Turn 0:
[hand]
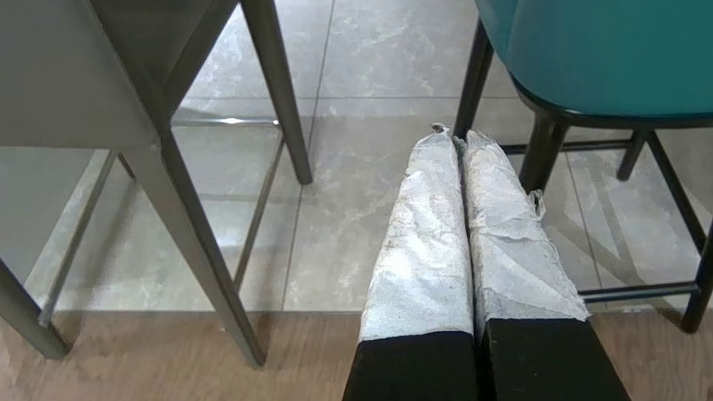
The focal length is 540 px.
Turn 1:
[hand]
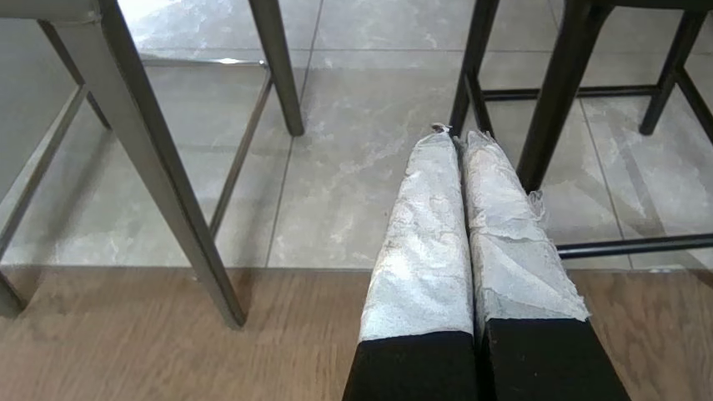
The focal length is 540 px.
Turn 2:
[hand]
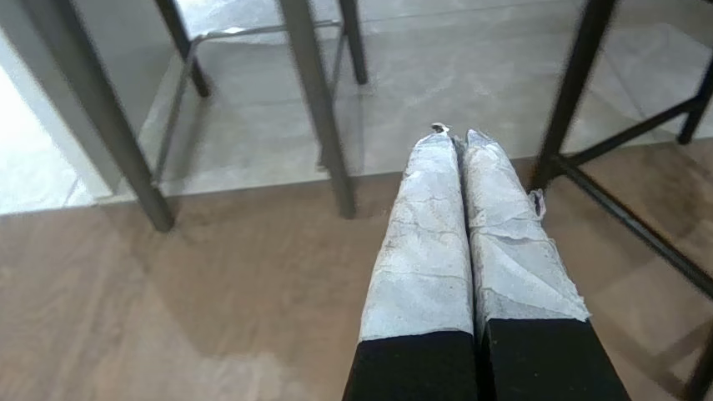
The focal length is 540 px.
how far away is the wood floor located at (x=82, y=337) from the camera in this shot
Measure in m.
0.927
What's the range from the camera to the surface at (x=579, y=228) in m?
0.921
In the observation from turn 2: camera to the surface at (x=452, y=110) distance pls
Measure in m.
1.178
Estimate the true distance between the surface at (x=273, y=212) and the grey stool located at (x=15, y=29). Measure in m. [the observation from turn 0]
0.759
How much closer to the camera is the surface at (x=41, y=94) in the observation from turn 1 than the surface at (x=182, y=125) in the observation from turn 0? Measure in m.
0.180
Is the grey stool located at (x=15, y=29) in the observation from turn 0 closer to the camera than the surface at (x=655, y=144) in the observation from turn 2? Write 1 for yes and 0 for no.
1
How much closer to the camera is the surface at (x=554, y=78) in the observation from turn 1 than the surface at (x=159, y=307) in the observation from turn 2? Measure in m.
0.402
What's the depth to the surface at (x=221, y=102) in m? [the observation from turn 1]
1.171
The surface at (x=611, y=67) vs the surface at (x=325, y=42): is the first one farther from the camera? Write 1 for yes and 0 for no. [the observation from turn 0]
0
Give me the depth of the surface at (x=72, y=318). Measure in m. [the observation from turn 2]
0.955
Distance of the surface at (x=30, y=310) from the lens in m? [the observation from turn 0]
0.883
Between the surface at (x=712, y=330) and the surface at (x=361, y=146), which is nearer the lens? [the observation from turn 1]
surface at (x=712, y=330)
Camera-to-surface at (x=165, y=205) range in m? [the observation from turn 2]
1.019
